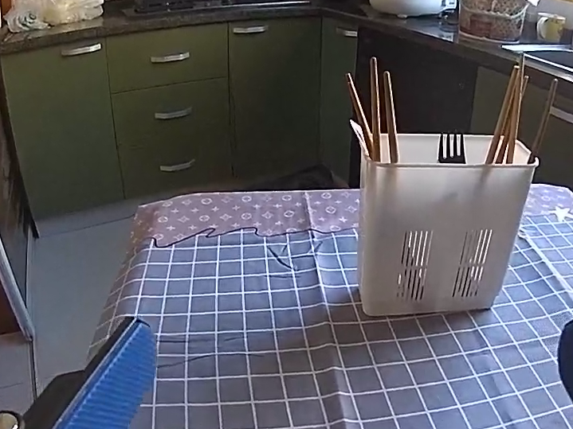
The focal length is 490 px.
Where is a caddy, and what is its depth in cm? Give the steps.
Location: (444, 236)
Edge pixels: (360, 189), (531, 181)
Size in pixels = sqrt((531 - 360)^2 + (189 - 181)^2) = 171 px
Real size: about 14.2 cm
Distance from the camera = focal length * real size / size in pixels = 490 * 14.2 / 171 = 40.7 cm
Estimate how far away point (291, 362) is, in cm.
38.7
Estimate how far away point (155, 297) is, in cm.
44.6
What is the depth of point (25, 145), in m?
1.500
